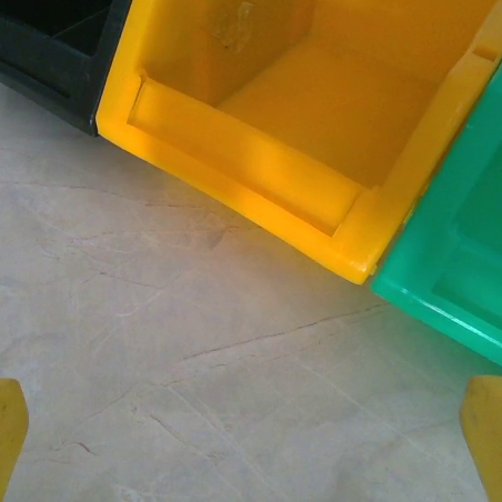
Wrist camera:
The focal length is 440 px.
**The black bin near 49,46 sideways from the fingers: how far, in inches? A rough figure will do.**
3 inches left

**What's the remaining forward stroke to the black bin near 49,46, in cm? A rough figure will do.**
13 centimetres

